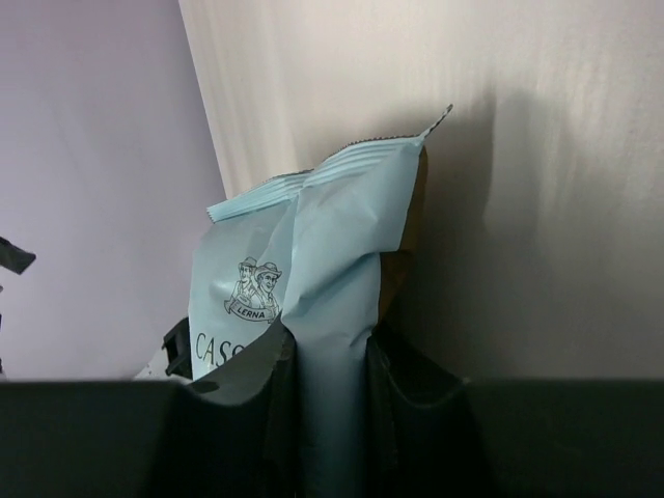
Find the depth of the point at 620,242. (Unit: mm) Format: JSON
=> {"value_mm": 78}
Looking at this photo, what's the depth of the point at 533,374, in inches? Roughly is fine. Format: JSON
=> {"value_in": 4}
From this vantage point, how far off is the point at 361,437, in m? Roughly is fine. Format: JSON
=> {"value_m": 0.10}
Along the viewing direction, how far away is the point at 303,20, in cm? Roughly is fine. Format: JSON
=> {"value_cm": 19}
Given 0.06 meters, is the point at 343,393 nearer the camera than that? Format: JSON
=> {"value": false}
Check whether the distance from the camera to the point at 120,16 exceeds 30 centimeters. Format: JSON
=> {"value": true}
